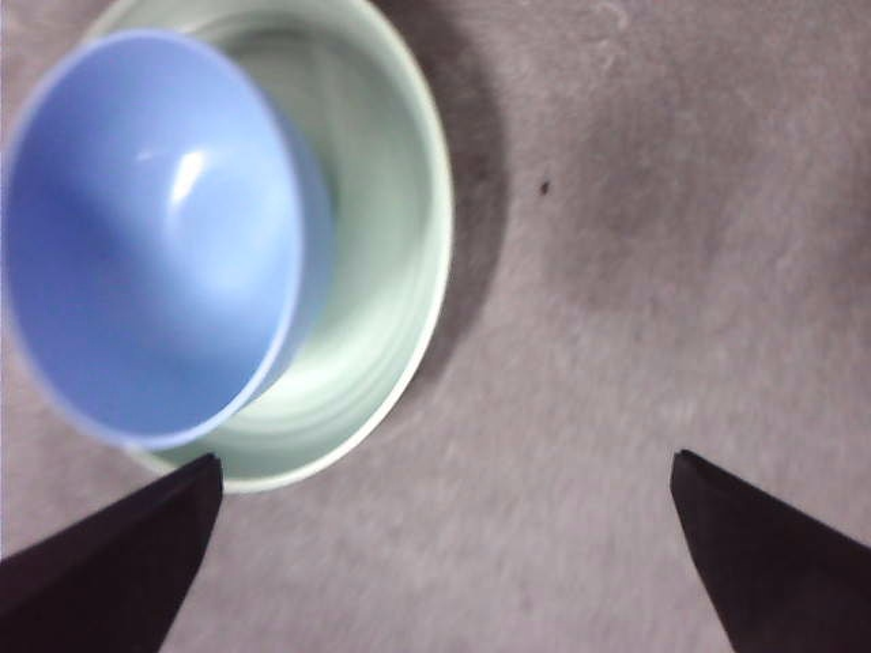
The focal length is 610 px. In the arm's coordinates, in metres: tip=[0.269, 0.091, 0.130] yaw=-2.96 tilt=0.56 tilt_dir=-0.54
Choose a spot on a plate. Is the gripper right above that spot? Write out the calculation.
Plate: pixel (395, 204)
Where the gripper would land: (569, 408)
Gap right in the picture ≈ -0.066 m
Gap up in the picture ≈ 0.073 m
Picture right, in the arm's axes = (cos(yaw), sin(yaw)) = (cos(-2.96), sin(-2.96)) = (-0.984, -0.181)
Picture up, in the arm's axes = (-sin(yaw), cos(yaw)) = (0.181, -0.984)
Move = gap right × picture right + gap up × picture up = -0.066 × (-0.984, -0.181) + 0.073 × (0.181, -0.984) = (0.078, -0.060) m
Target = tip + move = (0.269, 0.091) + (0.078, -0.060) = (0.347, 0.031) m
Distance to move = √(0.078² + (-0.060)²) = 0.098 m
Lined up (within 0.02 m)? 0.098 ≥ 0.02, so no
